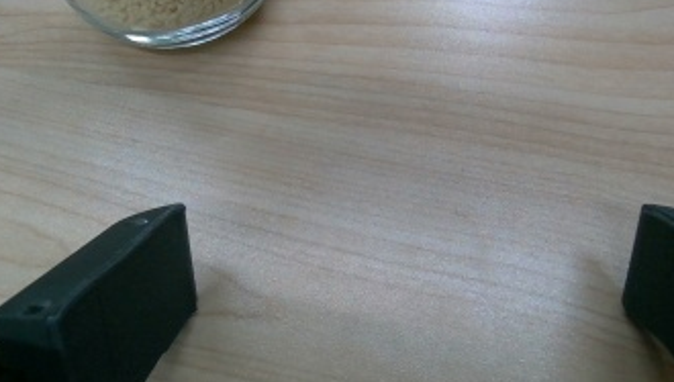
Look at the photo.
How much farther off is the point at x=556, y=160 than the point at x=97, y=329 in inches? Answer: 1.7
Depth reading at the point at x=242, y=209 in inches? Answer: 4.3
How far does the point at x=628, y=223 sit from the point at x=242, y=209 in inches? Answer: 3.6
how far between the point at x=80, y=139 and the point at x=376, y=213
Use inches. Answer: 3.2
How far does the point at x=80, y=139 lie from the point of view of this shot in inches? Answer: 4.8
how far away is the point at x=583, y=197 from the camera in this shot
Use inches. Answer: 4.0
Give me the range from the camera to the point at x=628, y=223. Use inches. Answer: 3.9
